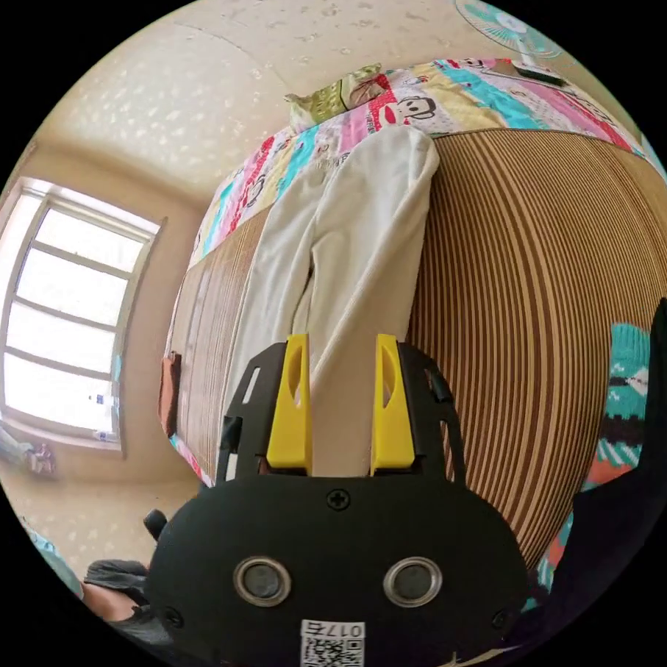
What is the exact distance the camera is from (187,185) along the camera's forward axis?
4.203 feet

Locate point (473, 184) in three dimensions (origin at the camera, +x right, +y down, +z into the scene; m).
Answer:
(0.206, -0.223, 0.214)

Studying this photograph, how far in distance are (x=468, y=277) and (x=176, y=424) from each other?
120.6 centimetres

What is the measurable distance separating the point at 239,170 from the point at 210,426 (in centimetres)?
151.6

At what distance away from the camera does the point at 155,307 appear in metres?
1.388

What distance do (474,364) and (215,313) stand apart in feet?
2.418

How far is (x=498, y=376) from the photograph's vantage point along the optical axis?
0.562 ft

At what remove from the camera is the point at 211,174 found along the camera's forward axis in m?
1.201

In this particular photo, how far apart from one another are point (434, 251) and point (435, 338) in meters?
0.121

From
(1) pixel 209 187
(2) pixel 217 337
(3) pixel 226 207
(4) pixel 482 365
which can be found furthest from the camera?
(1) pixel 209 187

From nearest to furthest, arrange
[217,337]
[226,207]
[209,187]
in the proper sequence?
[217,337], [226,207], [209,187]

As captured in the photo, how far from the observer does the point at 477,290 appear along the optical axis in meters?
0.202

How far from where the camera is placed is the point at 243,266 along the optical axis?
58.5cm

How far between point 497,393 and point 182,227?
2.368 meters

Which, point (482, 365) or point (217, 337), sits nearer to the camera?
point (482, 365)

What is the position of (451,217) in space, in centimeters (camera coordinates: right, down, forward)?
(16.6, -16.5, 23.5)

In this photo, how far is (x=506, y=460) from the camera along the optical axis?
142 mm

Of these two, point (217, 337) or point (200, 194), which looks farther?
point (200, 194)

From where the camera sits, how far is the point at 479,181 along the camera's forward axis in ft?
0.684

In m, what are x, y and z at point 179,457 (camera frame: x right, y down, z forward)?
(-1.418, 1.117, 1.358)

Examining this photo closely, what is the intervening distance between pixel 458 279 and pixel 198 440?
852 millimetres

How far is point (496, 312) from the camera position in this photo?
184 mm
